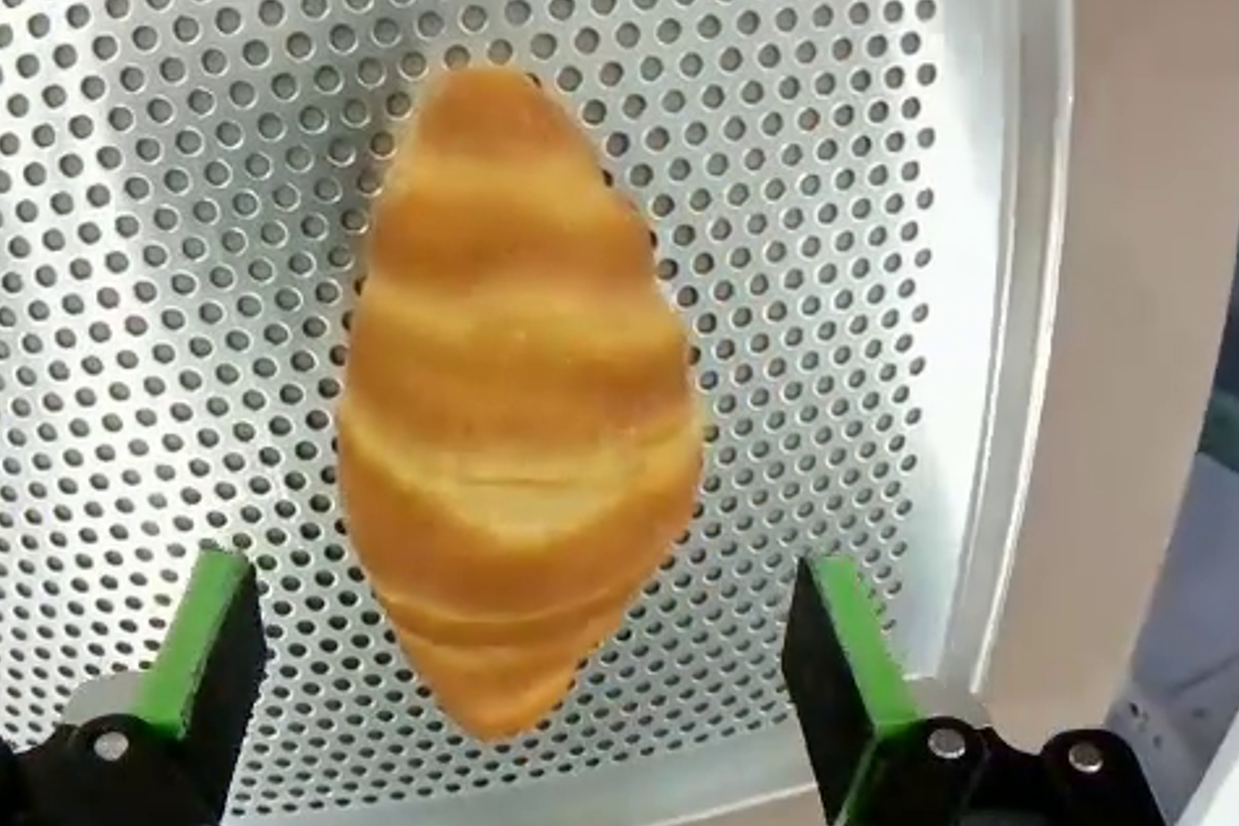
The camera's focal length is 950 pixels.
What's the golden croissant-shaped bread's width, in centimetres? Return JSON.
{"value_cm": 6.4}
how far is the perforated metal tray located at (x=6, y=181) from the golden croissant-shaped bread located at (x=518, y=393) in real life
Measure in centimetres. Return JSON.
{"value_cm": 11.2}
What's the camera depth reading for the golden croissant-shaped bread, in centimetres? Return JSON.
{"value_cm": 15.0}
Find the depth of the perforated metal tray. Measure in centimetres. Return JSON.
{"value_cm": 17.0}
